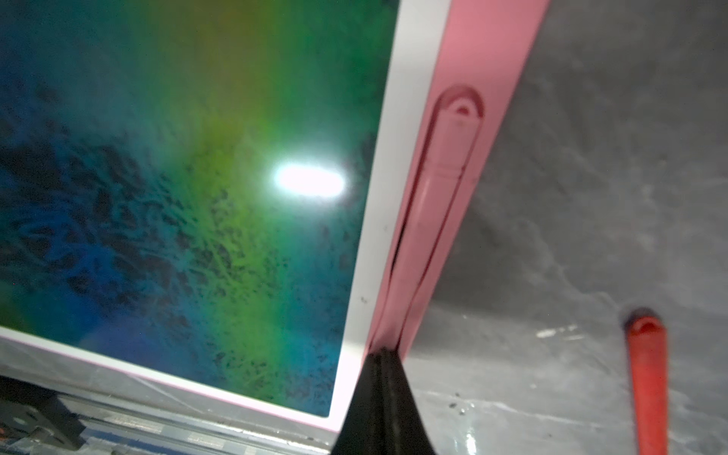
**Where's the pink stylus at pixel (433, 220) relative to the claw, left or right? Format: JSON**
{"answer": "right"}

